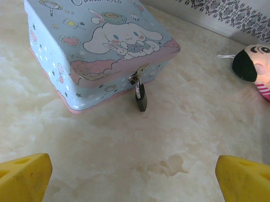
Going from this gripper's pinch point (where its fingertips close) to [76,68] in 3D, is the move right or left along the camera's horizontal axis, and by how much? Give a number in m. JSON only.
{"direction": "left", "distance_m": 0.051}

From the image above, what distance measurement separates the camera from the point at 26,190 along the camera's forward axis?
7.5 cm

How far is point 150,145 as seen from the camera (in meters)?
0.227

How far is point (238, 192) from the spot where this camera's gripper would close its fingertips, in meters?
0.052

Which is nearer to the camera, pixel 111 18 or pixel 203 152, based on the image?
pixel 111 18

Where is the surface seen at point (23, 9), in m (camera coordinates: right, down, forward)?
(-0.173, -0.148, 0.261)

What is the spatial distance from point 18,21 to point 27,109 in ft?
0.497

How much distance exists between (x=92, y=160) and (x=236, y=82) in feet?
1.400

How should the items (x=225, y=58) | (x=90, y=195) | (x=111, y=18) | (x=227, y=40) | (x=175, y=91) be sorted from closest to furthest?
(x=90, y=195) → (x=111, y=18) → (x=175, y=91) → (x=225, y=58) → (x=227, y=40)

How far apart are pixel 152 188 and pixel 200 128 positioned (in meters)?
0.143

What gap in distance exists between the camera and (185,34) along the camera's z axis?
0.463 m

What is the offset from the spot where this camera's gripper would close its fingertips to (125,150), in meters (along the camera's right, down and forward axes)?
(-0.009, 0.026, 0.115)

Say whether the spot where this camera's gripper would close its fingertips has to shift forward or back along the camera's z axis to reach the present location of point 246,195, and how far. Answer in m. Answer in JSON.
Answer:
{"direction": "back", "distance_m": 0.022}

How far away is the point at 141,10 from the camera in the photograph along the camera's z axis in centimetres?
26.0

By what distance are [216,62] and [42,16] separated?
0.431m

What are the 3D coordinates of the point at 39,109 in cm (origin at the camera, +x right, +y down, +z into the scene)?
(-10.8, 0.8, 19.1)

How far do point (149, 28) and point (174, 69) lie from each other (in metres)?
0.131

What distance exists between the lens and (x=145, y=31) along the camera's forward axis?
0.233m

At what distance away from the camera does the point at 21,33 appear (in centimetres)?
23.6

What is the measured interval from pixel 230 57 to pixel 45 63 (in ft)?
1.701

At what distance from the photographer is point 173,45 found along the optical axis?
24.5 cm

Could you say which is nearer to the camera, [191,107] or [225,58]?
[191,107]

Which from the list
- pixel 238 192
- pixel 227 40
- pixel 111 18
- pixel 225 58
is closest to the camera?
pixel 238 192

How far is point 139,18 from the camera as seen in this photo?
0.799ft

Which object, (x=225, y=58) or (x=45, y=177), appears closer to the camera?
(x=45, y=177)

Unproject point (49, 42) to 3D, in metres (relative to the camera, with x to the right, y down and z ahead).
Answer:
(-0.084, -0.061, 0.167)

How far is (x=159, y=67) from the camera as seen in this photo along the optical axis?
261 millimetres
